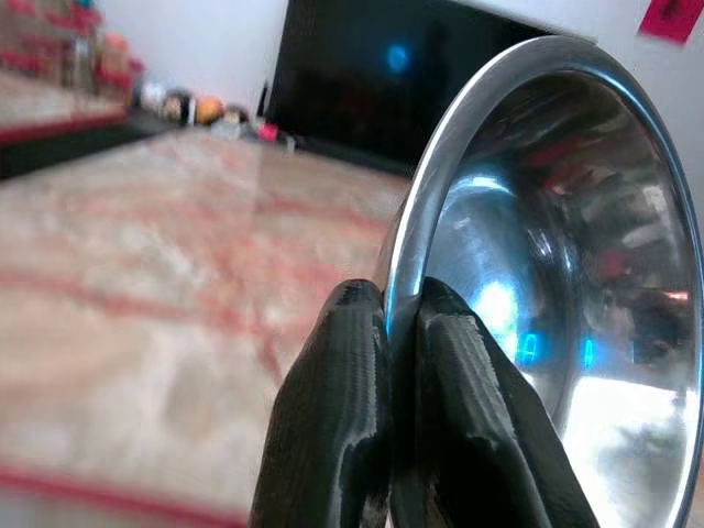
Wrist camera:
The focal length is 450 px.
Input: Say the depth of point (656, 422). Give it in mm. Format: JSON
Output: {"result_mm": 173}
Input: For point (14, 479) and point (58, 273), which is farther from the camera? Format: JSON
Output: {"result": "point (58, 273)"}
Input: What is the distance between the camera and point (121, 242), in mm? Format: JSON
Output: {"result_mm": 411}
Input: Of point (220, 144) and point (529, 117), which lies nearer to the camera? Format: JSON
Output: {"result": "point (529, 117)"}
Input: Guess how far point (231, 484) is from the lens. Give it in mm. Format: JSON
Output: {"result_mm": 220}
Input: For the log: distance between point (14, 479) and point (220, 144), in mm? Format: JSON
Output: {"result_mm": 780}
